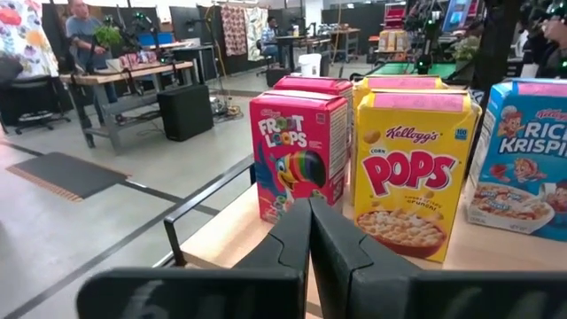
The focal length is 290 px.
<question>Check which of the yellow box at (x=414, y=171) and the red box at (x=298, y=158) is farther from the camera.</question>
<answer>That's the red box.</answer>
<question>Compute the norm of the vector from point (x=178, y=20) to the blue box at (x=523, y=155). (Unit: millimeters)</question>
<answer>Somewhere around 5132 mm.</answer>
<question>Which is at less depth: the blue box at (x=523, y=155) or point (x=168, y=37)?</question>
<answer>Closer: the blue box at (x=523, y=155)</answer>
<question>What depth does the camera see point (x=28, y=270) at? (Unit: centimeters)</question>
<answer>That's 170.7 cm.</answer>
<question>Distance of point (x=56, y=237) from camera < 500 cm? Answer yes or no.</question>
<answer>Yes.</answer>
